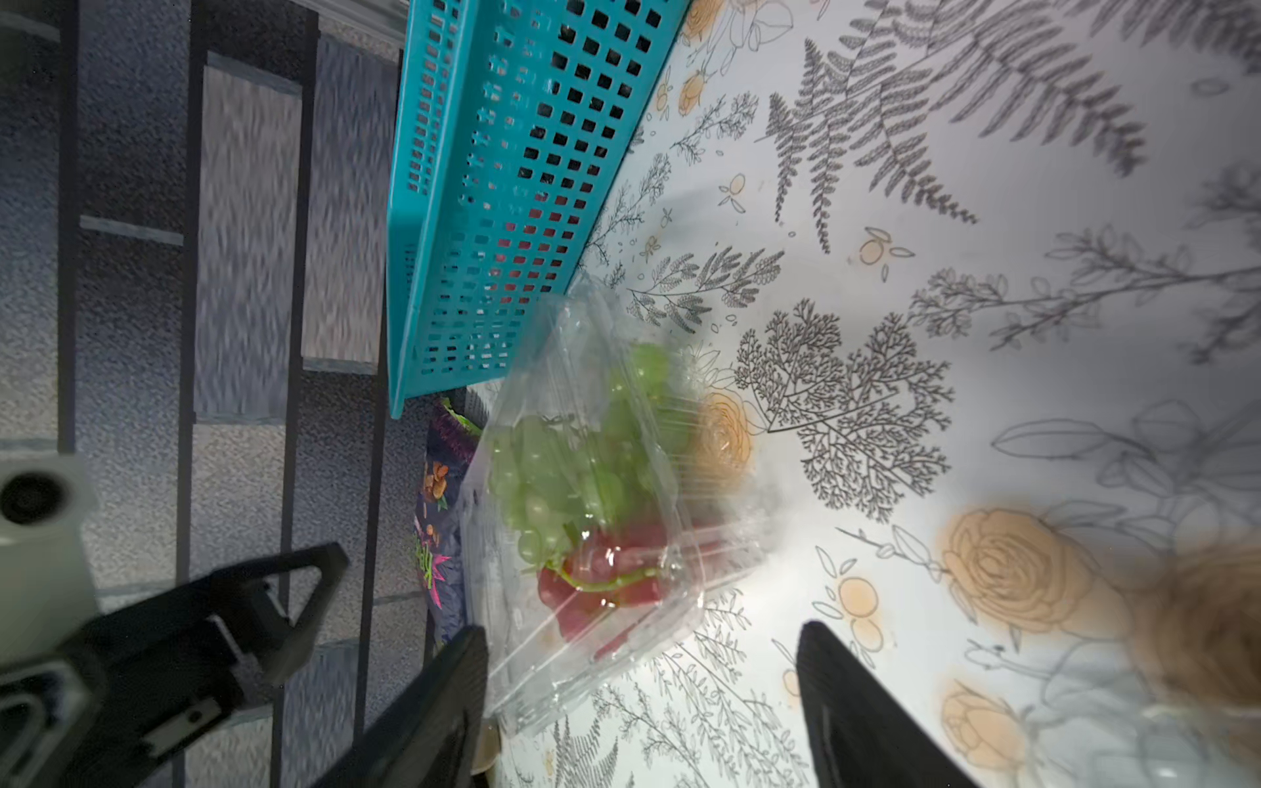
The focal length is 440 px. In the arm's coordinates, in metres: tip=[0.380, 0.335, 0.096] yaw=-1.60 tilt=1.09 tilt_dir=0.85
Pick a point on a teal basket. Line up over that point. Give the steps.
Teal basket: at (527, 80)
Where the gripper would land: (850, 593)
Offset right in the picture ≈ -0.103 m
Offset up in the picture ≈ 0.205 m
Picture right, in the arm's axes = (cos(yaw), sin(yaw)) = (cos(-1.60), sin(-1.60)) = (-0.029, -1.000)
Picture up, in the arm's axes = (-sin(yaw), cos(yaw)) = (1.000, -0.029)
Move = offset right * picture right + offset up * picture up = -0.103 * (-0.029, -1.000) + 0.205 * (1.000, -0.029) = (0.208, 0.097) m
New position = tip + move = (0.380, 0.335) + (0.208, 0.097) = (0.588, 0.432) m
Length of the move = sqrt(0.208^2 + 0.097^2) = 0.230 m
Lined up before the move (within 0.02 m)? 0.230 >= 0.02, so no
